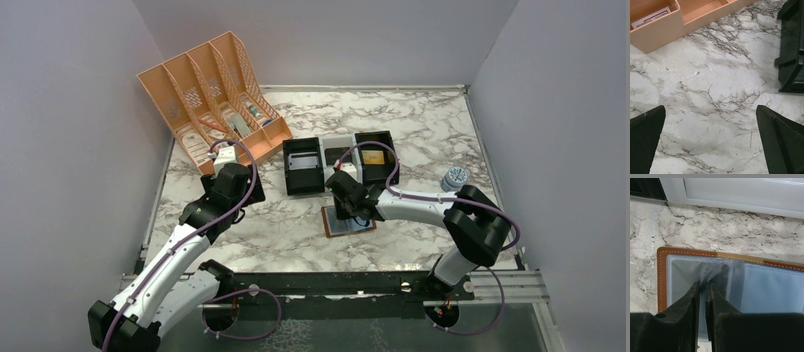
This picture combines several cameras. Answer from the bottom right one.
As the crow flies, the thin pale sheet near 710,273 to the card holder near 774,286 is 6 centimeters.
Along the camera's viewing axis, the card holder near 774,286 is 15 centimeters out.
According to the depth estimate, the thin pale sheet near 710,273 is 15 centimeters from the camera.
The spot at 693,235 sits 15 centimeters from the camera.
